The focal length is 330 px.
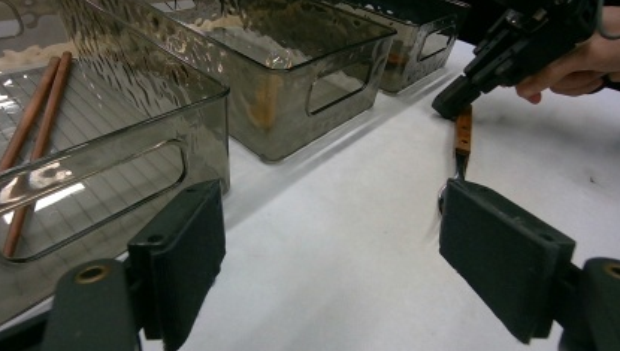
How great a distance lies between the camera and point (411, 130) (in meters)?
0.312

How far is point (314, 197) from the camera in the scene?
230 millimetres

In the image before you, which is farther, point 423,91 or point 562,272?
point 423,91

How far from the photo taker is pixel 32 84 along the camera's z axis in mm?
290

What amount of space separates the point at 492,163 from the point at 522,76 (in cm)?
7.6

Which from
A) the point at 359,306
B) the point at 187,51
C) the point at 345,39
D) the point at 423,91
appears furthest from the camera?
the point at 423,91

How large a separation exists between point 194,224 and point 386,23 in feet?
1.028

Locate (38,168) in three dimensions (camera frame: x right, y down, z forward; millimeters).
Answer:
(-101, -3, 118)

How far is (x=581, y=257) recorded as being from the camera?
21.8cm

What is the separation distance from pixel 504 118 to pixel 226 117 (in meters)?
0.315

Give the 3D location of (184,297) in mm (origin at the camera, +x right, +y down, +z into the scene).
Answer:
(-28, 27, 71)

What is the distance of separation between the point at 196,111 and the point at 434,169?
0.645 feet

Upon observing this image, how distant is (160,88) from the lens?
0.760 feet

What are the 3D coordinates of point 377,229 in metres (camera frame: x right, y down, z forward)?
(0.045, 0.036, 0.215)

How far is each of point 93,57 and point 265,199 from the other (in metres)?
0.227

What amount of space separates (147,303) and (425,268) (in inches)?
6.69

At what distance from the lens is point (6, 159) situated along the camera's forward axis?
21.1 cm

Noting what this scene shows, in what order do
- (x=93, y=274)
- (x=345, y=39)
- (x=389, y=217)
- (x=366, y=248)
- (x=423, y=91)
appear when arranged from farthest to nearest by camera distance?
(x=423, y=91), (x=345, y=39), (x=389, y=217), (x=366, y=248), (x=93, y=274)

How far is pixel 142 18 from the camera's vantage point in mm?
273

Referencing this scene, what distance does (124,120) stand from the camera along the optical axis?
266 mm

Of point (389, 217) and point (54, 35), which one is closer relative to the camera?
point (389, 217)

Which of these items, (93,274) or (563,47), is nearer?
(93,274)

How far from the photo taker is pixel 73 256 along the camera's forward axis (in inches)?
5.96
